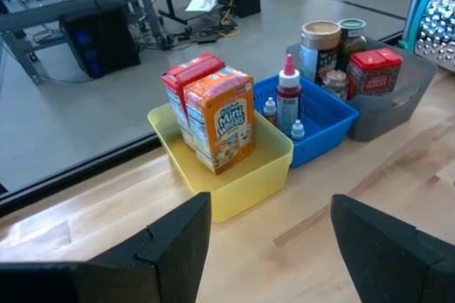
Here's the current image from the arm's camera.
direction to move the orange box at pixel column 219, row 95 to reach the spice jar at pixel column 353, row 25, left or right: right
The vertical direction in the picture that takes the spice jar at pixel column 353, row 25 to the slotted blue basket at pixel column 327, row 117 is down.
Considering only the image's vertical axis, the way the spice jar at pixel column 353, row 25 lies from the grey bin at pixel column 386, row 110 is up.
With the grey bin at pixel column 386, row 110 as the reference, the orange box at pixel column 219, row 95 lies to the left in the picture.
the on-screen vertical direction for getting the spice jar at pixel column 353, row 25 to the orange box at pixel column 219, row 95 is down
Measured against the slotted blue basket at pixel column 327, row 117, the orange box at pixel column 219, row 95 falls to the left in the image.
